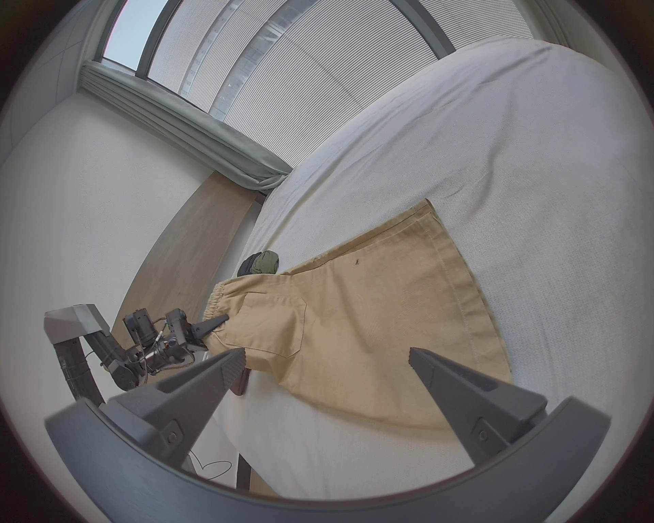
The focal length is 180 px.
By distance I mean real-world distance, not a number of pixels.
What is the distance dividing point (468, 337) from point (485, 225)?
0.404 ft

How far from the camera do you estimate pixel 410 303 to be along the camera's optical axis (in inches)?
7.52

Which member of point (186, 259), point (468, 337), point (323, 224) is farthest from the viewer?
point (186, 259)

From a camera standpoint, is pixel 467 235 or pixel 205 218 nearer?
pixel 467 235

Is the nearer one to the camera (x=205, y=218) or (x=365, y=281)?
(x=365, y=281)

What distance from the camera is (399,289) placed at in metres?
0.212

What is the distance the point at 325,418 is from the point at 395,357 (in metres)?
0.129

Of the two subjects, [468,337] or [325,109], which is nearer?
[468,337]

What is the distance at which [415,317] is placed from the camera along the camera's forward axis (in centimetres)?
18.0

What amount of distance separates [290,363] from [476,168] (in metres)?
0.410

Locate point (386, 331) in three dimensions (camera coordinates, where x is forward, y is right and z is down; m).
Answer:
(0.198, 0.071, 0.083)

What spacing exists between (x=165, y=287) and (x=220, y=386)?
100.7 cm

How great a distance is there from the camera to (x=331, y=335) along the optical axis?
0.252 metres

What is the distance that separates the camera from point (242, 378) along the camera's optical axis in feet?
1.151

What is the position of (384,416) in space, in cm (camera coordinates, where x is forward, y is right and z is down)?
(14.5, 6.1, 16.2)

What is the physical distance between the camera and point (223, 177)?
1152mm

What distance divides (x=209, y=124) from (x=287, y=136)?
21.52 inches

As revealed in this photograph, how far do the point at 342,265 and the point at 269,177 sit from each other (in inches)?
47.26

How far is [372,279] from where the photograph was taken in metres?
0.249

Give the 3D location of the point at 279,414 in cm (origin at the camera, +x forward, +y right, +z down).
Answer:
(24.0, -8.2, 26.2)

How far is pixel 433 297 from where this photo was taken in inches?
6.86

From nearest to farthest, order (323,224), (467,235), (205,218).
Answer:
(467,235) → (323,224) → (205,218)

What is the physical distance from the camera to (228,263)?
104.1 cm
